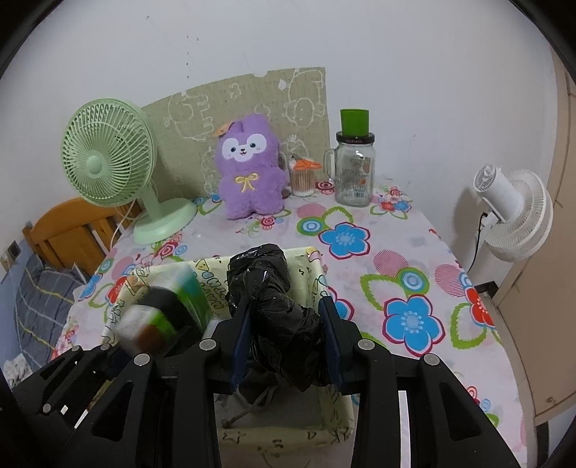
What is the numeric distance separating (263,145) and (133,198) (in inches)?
10.89

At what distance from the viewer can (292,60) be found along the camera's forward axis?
34.7cm

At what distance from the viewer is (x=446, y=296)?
0.230 m

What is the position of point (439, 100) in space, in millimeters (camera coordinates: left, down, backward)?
(-392, -373, -372)

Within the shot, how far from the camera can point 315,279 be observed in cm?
16.5

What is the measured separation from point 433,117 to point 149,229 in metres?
0.740

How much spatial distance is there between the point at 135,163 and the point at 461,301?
0.531 meters

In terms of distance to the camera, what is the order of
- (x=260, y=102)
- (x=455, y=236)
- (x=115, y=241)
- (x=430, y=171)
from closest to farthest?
1. (x=260, y=102)
2. (x=430, y=171)
3. (x=115, y=241)
4. (x=455, y=236)

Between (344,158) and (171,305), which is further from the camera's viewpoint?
(344,158)

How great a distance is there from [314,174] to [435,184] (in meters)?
0.383

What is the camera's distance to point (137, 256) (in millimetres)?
381

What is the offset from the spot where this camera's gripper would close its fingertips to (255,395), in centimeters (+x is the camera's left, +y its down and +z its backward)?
(2.8, 9.1, -2.9)

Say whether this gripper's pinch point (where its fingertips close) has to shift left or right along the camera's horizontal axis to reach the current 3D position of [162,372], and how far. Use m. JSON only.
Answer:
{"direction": "left", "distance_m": 0.047}

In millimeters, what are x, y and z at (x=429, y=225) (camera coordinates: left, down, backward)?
(-262, -39, -345)

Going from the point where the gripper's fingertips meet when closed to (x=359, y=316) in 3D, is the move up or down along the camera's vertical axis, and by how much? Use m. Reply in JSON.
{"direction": "down", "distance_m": 0.043}

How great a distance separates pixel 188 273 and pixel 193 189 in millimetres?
425

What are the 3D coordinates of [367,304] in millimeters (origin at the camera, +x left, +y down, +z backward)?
(-97, 69, -247)

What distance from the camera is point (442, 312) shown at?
215mm

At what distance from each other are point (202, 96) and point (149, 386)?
53.1cm

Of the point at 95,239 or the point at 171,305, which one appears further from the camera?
the point at 95,239

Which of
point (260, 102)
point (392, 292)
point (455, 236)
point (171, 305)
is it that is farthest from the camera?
point (455, 236)

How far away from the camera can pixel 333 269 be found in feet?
0.979

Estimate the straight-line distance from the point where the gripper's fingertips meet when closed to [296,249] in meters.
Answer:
0.069

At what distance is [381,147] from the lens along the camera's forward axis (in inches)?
18.58

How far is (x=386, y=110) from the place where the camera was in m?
0.412

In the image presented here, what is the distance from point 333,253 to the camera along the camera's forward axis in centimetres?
32.4
